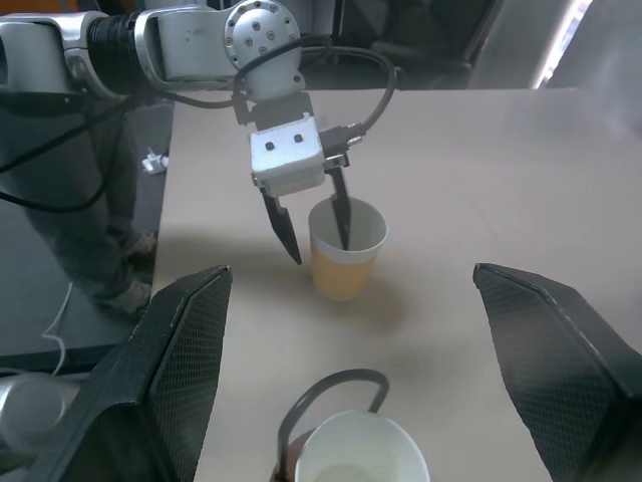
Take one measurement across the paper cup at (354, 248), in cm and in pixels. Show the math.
True span ≈ 6.1 cm
Edge pixels: (311, 250), (380, 247)
Span in the image = √((380 - 311)² + (250 - 247)²) = 69 px
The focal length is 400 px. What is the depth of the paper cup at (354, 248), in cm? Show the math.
Distance = focal length · true span / span in the image = 400 · 6.1 / 69 = 35.4 cm
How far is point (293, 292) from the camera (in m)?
0.39
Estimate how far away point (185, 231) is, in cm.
44.3
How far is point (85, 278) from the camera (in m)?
0.97
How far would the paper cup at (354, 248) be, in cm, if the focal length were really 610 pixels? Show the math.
Distance = focal length · true span / span in the image = 610 · 6.1 / 69 = 53.9 cm
